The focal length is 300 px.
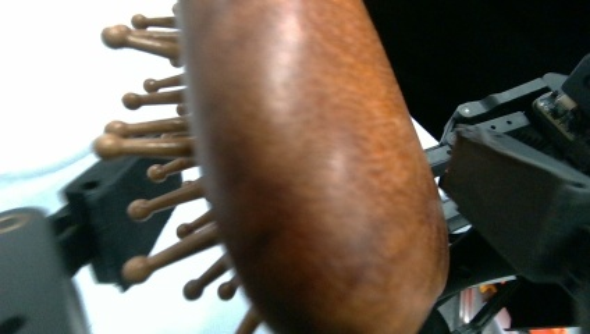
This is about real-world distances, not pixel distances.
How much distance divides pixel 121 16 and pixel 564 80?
0.352 meters

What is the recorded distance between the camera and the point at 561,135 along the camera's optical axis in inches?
6.23

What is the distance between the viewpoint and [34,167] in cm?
17.9

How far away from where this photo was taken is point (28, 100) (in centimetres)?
19.8

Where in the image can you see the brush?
[313,173]

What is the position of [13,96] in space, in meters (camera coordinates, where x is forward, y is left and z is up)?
(0.194, 0.182, 0.046)

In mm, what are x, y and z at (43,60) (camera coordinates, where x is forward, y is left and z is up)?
(217, 182, 77)

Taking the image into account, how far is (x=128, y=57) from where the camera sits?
0.261 meters

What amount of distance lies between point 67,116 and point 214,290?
6.16 inches

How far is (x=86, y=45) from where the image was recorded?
0.245m

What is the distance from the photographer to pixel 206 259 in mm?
209

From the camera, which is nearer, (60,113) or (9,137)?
(9,137)

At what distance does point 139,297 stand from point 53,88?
0.517ft

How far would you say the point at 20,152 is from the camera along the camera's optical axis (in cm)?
17.9

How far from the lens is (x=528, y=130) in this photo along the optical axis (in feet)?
0.551

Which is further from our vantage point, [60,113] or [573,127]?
[60,113]

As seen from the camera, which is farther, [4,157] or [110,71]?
[110,71]

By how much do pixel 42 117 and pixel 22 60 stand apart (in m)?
0.049
